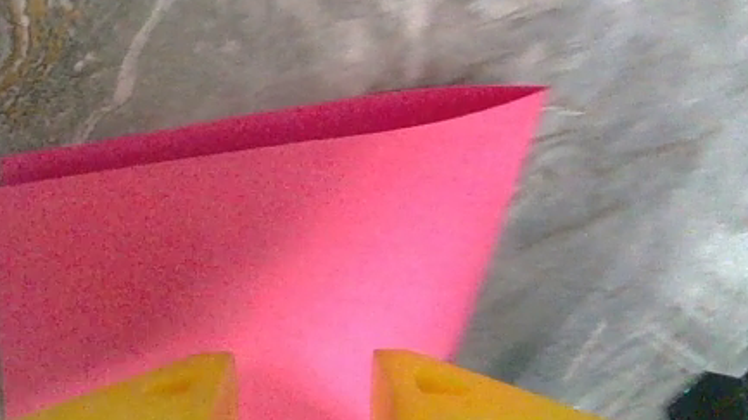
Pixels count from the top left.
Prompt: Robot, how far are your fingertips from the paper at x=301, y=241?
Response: It measures 2.5 cm.

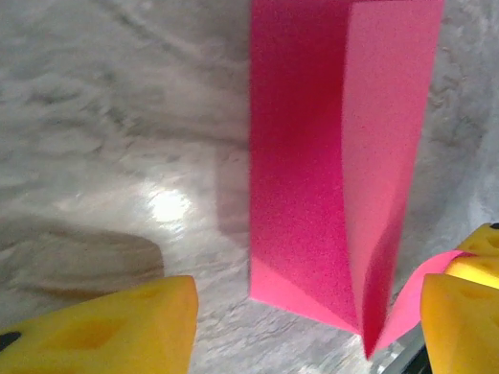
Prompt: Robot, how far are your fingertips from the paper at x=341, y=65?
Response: It measures 5.6 cm.

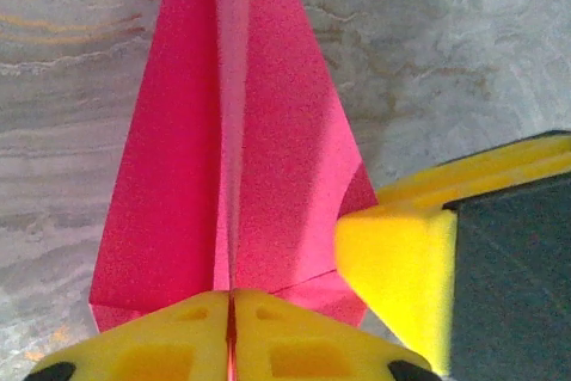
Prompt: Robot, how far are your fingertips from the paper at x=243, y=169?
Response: It measures 3.6 cm.

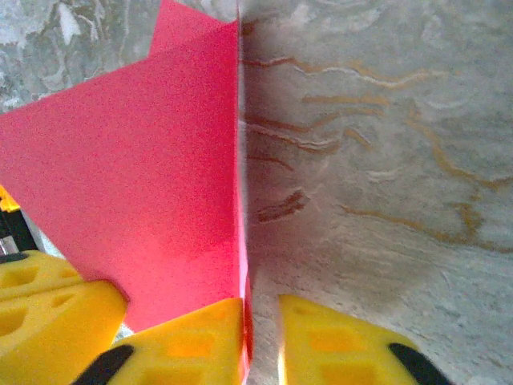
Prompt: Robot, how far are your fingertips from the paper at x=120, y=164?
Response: It measures 5.9 cm.

